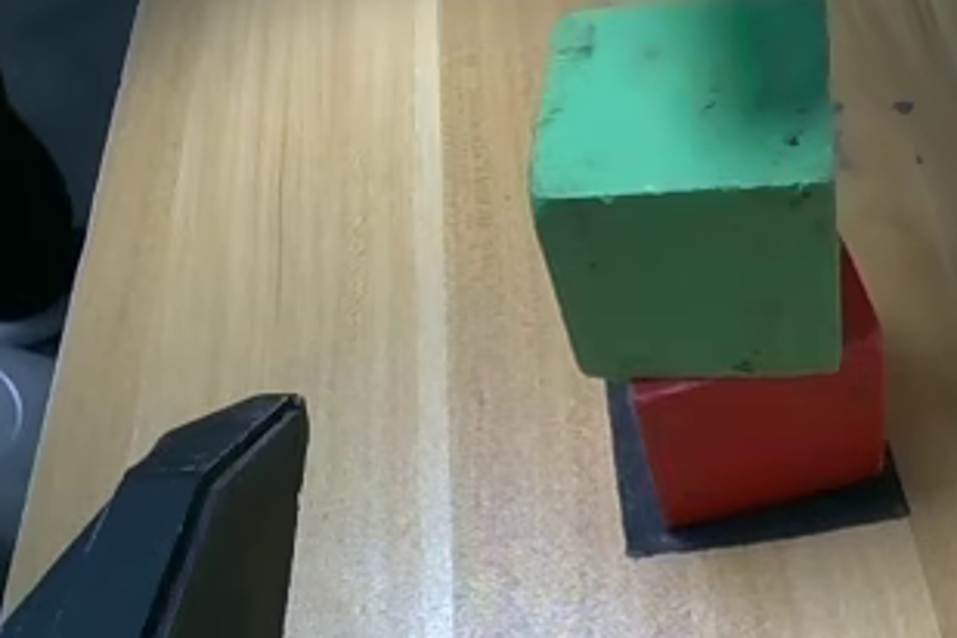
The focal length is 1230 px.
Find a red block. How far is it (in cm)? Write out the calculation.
Location: (744, 444)
Edges: (640, 421), (879, 357)
Span in the image = √((879 - 640)² + (421 - 357)²) = 247 px
Physical span ≈ 3.9 cm
Distance = focal length × physical span / span in the image = 1230 × 3.9 / 247 = 19.4 cm
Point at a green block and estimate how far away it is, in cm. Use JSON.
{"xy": [682, 171], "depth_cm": 16.2}
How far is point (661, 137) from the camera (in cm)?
16.6
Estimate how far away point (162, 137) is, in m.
0.322
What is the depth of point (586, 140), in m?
0.169
